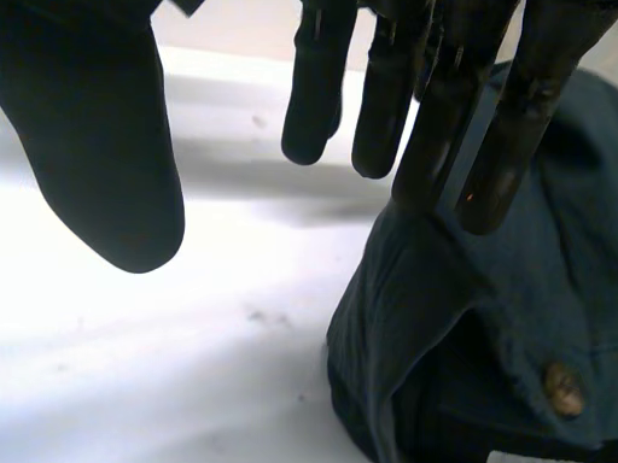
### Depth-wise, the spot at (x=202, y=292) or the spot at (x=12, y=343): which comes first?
The spot at (x=12, y=343)

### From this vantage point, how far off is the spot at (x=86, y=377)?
32.3 centimetres

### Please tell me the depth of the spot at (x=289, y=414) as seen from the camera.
32.6 centimetres

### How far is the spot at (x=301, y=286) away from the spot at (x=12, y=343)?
21.7 centimetres

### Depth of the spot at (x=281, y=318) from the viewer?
38.4 centimetres

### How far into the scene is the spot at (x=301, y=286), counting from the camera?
41.4 centimetres

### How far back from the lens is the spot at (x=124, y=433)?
30.1 centimetres

